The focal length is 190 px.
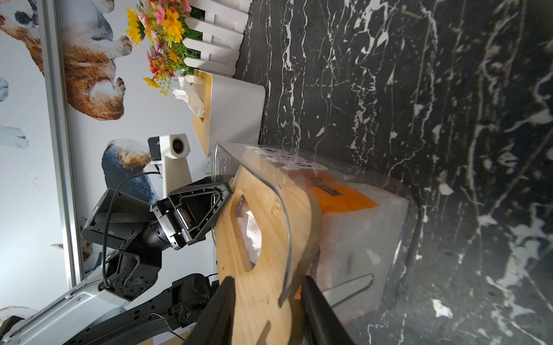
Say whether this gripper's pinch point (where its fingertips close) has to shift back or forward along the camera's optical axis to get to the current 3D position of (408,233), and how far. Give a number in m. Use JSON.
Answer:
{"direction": "forward", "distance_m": 0.047}

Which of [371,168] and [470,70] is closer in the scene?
[470,70]

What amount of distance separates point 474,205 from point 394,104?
80 millimetres

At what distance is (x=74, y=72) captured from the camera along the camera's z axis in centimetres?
52.4

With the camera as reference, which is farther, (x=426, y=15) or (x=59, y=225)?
(x=59, y=225)

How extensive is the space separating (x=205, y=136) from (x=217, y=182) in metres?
0.130

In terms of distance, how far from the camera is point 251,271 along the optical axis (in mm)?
131

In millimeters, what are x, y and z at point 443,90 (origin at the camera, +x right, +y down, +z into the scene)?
(112, -51, 124)

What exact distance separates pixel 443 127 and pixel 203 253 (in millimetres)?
798

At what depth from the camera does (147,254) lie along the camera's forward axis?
1.015ft

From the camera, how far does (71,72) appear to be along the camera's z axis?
52.2 centimetres

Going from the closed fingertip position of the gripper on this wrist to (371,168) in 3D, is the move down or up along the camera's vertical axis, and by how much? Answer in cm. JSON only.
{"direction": "up", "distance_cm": 5.6}

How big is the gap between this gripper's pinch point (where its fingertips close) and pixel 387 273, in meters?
0.112

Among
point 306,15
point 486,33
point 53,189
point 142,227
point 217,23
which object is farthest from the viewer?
point 53,189

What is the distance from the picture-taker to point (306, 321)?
0.265ft

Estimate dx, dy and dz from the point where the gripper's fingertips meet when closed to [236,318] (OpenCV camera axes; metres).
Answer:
(-0.022, 0.039, 0.034)

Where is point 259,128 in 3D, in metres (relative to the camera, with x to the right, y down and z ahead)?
(-0.017, -0.079, 0.358)

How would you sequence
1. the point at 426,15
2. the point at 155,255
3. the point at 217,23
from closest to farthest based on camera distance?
the point at 426,15 < the point at 155,255 < the point at 217,23

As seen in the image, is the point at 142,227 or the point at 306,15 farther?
the point at 142,227

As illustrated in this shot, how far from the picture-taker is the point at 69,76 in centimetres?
52.1

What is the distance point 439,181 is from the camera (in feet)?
0.414

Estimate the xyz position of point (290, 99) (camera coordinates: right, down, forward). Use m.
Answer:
(0.032, -0.100, 0.274)

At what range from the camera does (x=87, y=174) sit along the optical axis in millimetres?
567

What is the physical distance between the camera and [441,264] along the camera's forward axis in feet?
0.414

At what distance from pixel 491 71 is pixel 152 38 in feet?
1.660

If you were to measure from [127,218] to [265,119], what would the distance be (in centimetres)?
25.6

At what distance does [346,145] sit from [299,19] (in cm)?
17.7
